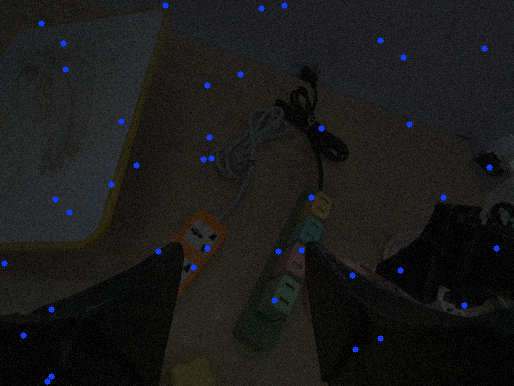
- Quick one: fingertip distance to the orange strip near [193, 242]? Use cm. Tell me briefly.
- Looks like 23 cm.
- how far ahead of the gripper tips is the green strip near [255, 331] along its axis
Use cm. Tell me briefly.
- Roughly 4 cm ahead of the tips.
